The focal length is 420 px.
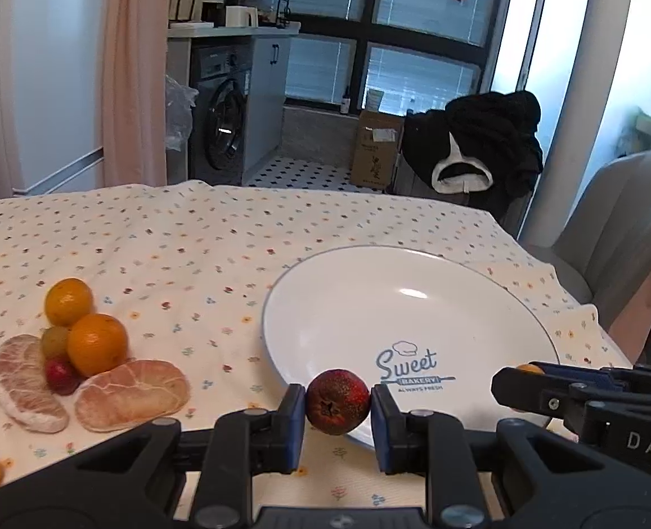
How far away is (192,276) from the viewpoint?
0.33 meters

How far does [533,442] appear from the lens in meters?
0.08

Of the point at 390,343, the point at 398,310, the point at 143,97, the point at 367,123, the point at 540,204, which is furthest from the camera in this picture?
the point at 367,123

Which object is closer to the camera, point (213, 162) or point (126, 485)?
point (126, 485)

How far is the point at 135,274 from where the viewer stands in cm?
33.7

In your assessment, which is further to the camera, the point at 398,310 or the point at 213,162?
the point at 213,162

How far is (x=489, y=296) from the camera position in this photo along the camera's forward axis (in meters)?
0.32

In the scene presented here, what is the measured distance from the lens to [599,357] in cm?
31.9

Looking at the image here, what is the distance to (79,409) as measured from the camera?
20.1 centimetres

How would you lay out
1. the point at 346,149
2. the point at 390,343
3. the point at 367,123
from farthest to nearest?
the point at 346,149 > the point at 367,123 > the point at 390,343

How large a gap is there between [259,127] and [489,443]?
2449mm

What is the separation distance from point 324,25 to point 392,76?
572 mm

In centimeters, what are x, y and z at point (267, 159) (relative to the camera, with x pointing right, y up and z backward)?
(-37.8, 68.5, -266.3)

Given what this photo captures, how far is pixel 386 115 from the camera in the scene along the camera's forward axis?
96.90 inches

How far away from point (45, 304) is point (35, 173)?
2.547ft

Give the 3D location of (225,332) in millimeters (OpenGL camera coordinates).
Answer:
(-72, -48, -292)

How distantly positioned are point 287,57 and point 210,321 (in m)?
2.55

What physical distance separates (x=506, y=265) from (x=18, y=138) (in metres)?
0.97

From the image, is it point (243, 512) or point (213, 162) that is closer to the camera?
point (243, 512)

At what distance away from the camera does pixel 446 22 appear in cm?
229.2

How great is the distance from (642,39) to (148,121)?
152.7cm

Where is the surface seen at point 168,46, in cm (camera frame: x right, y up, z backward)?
(-58.0, 81.1, -132.1)

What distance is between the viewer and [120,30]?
0.92 meters
